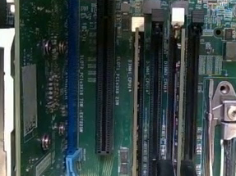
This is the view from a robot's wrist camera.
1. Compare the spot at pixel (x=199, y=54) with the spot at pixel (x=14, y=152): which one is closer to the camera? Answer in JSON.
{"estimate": "spot at pixel (x=14, y=152)"}
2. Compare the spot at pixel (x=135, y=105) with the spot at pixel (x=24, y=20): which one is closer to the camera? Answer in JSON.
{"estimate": "spot at pixel (x=24, y=20)"}
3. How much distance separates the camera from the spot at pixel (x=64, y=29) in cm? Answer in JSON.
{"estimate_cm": 16.7}
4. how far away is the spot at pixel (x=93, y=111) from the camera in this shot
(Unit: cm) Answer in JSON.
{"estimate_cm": 18.8}
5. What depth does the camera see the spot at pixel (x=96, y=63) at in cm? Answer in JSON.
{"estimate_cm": 18.4}
